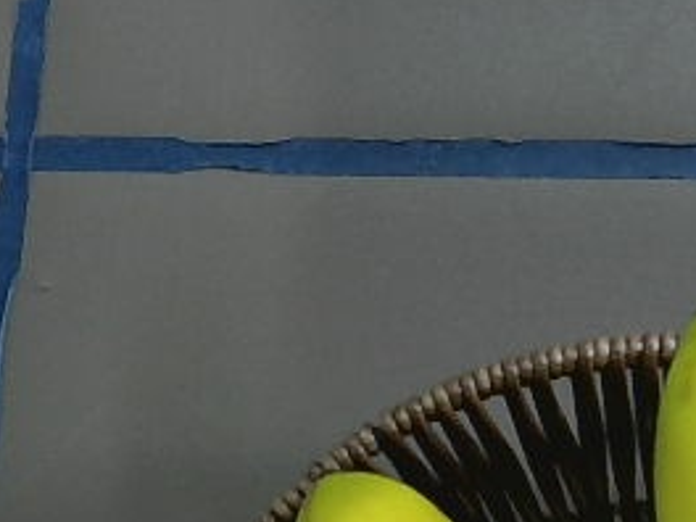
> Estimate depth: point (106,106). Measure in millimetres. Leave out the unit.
336
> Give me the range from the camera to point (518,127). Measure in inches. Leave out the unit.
12.4
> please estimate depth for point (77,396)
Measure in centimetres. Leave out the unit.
31.8
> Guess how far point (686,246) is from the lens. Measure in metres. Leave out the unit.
0.301
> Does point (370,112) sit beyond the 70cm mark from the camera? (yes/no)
no
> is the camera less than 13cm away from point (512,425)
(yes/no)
no
